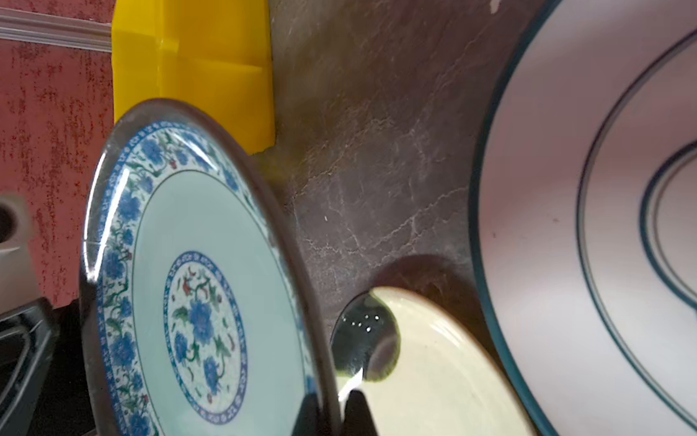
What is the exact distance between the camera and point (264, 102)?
353 millimetres

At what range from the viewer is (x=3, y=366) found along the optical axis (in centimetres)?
19.3

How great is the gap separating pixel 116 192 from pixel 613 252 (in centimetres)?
17.9

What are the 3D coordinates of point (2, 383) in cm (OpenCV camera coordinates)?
(-15.9, 7.0, 18.9)

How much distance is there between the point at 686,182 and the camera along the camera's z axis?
0.13 metres

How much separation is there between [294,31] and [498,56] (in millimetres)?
198

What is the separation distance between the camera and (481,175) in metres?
0.17

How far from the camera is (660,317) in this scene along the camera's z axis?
0.446ft

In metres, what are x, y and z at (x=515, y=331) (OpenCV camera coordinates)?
(0.063, 0.039, 0.166)

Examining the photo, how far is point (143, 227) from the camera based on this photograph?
15.7 cm

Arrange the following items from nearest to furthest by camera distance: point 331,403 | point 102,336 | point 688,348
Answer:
1. point 331,403
2. point 688,348
3. point 102,336

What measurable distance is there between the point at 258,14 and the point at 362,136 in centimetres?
17.4

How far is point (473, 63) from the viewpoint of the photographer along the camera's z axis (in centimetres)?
18.8

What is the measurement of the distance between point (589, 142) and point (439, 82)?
0.08 meters

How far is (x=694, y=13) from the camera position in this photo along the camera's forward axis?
0.402 ft

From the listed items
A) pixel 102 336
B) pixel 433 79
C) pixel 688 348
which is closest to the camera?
pixel 688 348

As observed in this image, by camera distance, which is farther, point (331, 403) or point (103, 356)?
point (103, 356)

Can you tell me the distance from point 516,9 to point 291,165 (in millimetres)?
211

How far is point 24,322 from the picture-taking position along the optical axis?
0.17m

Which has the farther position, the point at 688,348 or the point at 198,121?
the point at 688,348

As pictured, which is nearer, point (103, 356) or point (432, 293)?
point (103, 356)

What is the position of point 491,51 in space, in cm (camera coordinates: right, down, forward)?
(6.2, -6.9, 18.0)

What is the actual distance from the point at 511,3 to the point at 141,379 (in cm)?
21.4
